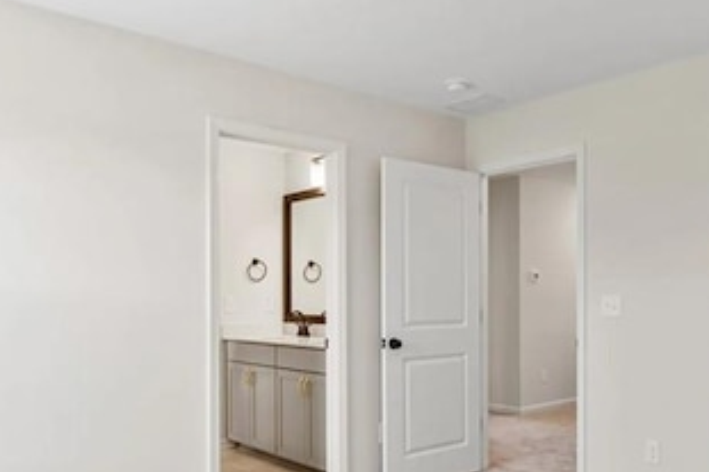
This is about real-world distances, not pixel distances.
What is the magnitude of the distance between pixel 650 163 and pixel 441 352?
66.1 inches

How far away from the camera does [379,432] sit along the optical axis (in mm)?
4153

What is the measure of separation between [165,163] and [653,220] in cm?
246

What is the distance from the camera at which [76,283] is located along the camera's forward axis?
10.5ft

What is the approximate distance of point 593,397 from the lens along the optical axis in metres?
3.82

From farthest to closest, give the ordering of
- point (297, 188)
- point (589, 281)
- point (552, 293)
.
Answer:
point (552, 293) → point (297, 188) → point (589, 281)

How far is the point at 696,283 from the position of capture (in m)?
3.37

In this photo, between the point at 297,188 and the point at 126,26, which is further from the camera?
the point at 297,188

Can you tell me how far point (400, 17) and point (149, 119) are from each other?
1.25 metres

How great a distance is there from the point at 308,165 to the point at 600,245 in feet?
8.72

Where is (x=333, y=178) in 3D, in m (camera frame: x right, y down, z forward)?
(-0.10, -0.32, 4.17)

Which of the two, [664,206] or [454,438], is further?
[454,438]

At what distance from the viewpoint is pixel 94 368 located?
322 centimetres

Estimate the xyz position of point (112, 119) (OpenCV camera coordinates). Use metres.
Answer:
(-1.06, -0.50, 3.37)

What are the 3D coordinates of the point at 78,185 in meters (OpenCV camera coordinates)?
(-1.17, -0.20, 3.24)

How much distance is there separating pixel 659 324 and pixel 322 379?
6.71 ft

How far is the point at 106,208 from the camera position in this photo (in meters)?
3.31

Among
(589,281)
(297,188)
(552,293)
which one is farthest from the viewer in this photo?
(552,293)

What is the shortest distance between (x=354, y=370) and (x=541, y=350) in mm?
3615

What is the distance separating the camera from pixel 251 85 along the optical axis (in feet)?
12.6

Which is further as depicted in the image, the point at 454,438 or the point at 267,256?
the point at 267,256

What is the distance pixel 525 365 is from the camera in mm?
6936

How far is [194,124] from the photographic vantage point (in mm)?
3614
